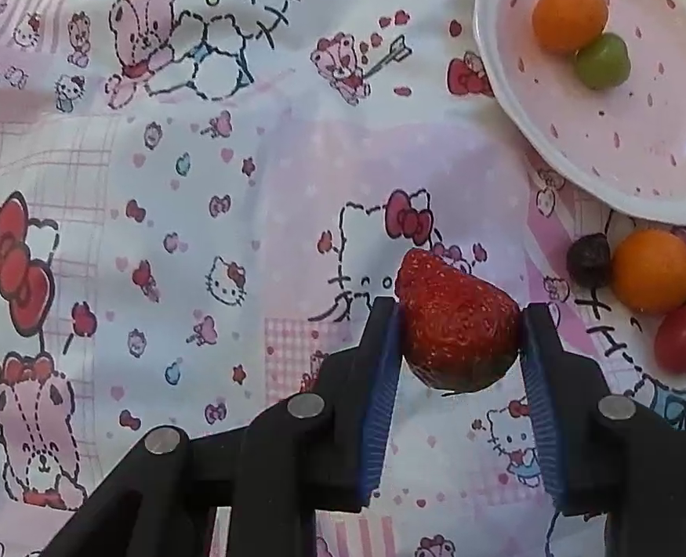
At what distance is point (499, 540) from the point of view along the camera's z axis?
15.8 centimetres

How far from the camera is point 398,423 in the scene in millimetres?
188

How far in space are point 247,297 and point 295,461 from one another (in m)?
0.12

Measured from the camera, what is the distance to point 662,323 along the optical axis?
185 mm

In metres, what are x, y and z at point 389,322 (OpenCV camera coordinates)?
(0.010, 0.010, 0.112)

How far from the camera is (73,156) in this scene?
0.18 metres

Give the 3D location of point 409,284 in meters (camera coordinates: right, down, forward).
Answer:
(0.017, 0.002, 0.126)

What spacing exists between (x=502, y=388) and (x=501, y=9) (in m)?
0.19

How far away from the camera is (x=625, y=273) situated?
189mm

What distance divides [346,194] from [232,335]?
0.242 ft

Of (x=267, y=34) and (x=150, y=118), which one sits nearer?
(x=150, y=118)

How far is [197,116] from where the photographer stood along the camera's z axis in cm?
18.9

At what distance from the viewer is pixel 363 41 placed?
22.3cm

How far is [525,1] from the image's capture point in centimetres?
22.9

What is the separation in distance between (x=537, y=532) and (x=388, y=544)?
5.8 cm

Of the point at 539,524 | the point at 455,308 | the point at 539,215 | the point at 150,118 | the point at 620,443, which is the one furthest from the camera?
the point at 539,215

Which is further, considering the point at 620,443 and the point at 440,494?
the point at 440,494

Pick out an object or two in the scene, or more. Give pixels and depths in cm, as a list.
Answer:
- strawberry (455, 328): 11.1 cm
